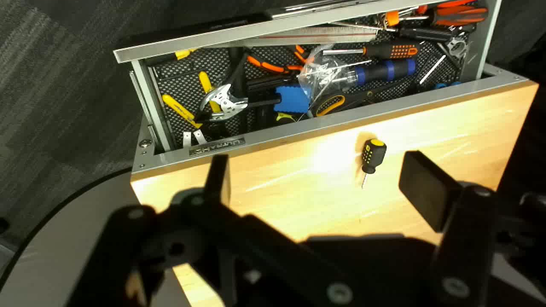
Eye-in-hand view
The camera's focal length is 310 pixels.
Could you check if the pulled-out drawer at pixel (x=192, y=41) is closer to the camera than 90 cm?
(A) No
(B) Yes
B
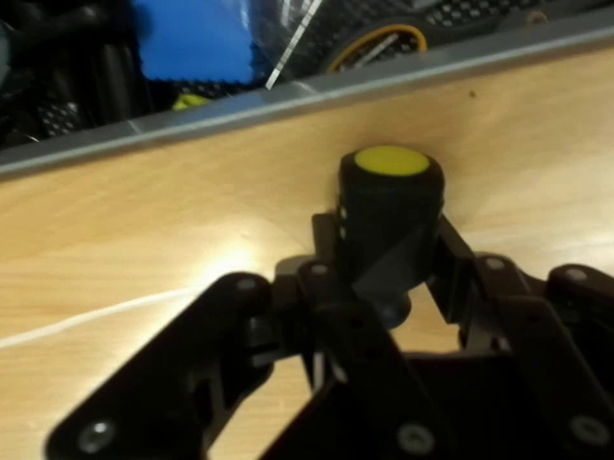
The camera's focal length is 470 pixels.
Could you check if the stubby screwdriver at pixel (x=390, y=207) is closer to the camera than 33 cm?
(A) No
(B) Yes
B
